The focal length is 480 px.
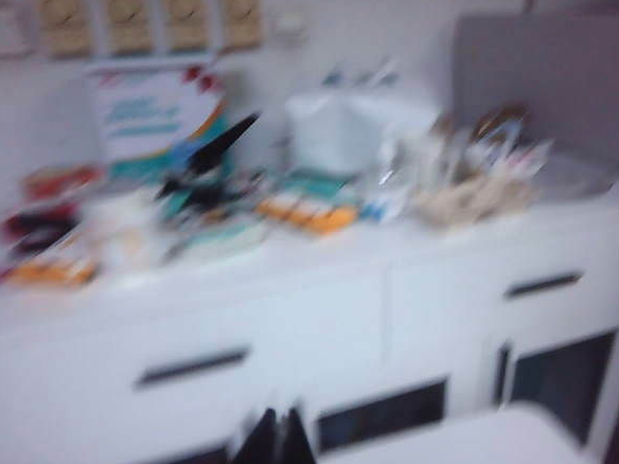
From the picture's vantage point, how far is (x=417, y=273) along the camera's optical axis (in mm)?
743

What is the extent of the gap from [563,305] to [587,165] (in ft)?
1.100

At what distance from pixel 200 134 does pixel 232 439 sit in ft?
2.024

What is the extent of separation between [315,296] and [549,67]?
2.794 ft

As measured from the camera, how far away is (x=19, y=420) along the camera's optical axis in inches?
25.76

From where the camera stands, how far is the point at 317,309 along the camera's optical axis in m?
0.718

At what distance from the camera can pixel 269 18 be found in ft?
3.941

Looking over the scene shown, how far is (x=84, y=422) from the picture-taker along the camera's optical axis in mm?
685

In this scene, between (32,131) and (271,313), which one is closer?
(271,313)

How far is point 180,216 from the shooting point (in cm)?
77.1

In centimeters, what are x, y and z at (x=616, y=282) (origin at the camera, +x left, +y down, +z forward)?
(-58.1, 9.5, 89.5)

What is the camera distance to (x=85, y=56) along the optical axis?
1113 mm

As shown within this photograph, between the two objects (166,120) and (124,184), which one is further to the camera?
(166,120)

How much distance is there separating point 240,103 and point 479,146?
617 millimetres

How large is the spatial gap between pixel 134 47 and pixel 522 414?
1.117m

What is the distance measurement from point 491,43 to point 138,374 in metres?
1.168

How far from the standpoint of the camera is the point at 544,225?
77.7cm

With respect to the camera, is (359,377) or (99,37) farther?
(99,37)

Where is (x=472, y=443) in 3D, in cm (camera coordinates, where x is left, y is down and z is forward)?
(-26.8, 34.9, 78.7)

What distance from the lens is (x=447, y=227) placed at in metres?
0.759

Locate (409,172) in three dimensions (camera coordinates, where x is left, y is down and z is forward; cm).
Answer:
(-16.7, -10.0, 79.4)
